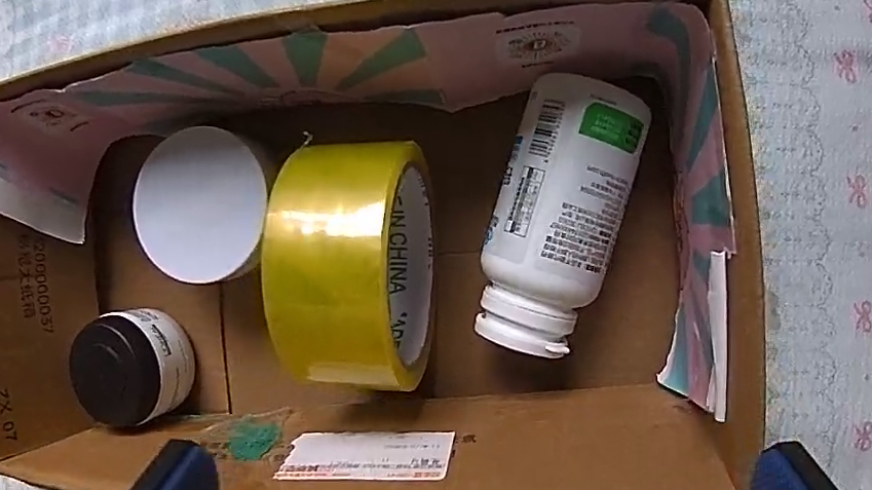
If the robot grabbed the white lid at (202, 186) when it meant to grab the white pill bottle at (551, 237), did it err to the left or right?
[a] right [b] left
[b] left
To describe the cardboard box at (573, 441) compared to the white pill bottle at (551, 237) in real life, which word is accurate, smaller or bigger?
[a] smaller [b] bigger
[b] bigger
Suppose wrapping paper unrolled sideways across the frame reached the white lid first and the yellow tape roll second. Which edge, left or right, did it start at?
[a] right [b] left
[b] left
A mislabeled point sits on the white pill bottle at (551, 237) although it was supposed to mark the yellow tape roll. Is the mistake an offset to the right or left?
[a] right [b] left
[a] right
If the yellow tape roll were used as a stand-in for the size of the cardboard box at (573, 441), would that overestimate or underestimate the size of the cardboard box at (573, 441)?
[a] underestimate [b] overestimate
[a] underestimate
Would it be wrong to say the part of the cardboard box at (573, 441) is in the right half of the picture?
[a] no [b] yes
[a] no
